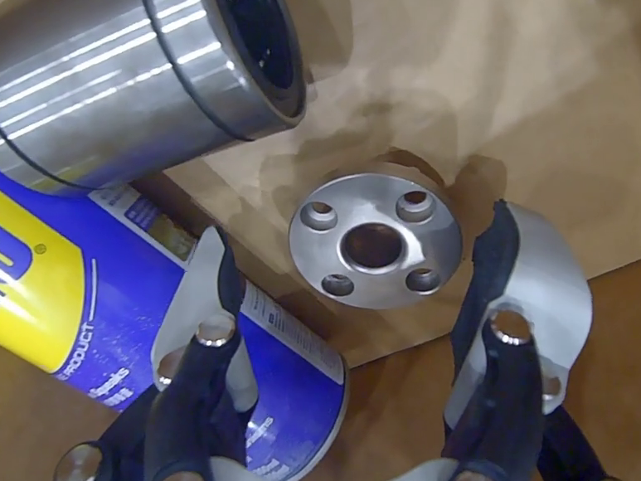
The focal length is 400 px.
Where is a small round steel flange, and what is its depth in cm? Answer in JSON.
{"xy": [374, 240], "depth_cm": 13.7}
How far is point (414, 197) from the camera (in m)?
0.128
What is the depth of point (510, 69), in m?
0.116
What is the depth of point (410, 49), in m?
0.116
